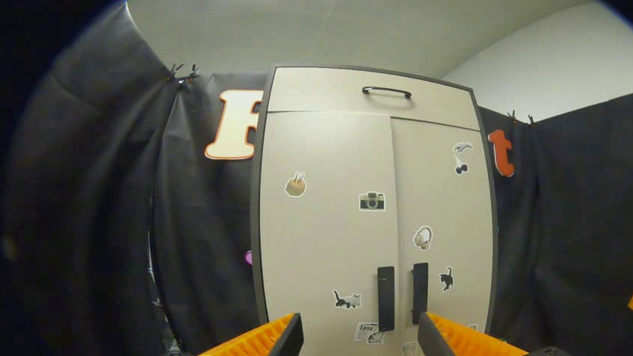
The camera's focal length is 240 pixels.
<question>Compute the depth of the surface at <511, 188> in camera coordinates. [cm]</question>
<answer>86.9</answer>
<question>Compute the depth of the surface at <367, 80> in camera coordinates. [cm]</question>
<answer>51.3</answer>
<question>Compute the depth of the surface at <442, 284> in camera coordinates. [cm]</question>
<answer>38.9</answer>
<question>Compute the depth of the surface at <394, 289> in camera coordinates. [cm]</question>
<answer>37.0</answer>
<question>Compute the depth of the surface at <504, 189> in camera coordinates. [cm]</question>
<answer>86.7</answer>
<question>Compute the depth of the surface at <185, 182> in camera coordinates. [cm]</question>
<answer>75.0</answer>
